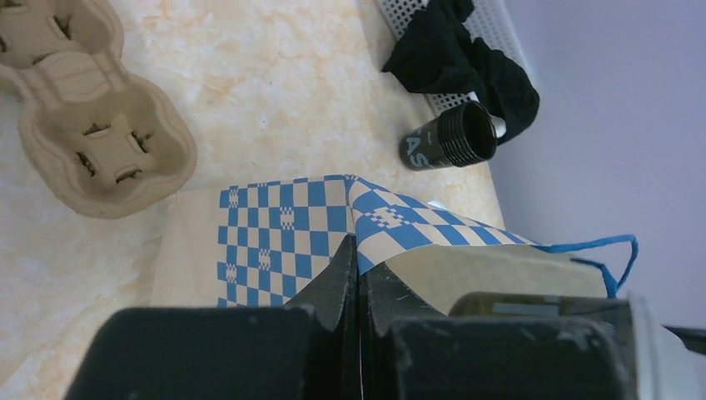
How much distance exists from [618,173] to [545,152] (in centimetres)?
13.7

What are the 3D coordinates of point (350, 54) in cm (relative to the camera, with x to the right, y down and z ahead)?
(-1.4, -22.6, 55.7)

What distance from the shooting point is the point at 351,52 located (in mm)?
560

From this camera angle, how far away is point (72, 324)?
0.299 m

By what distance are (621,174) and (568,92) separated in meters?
0.184

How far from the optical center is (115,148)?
312mm

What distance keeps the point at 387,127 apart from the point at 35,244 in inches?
17.97

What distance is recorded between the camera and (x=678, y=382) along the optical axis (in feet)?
0.471

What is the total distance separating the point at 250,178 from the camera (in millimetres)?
421

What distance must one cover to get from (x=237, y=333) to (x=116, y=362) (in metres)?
0.010

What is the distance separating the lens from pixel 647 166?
636 millimetres

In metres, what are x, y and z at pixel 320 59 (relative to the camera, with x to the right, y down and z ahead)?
(-0.055, -0.202, 0.517)

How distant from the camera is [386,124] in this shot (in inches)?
23.05

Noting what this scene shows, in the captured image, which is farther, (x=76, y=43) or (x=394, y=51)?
(x=394, y=51)

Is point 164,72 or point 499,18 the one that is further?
point 499,18

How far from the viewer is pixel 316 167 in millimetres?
484

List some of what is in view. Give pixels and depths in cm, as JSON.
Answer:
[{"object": "brown pulp cup carrier", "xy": [83, 125], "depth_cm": 29.1}]
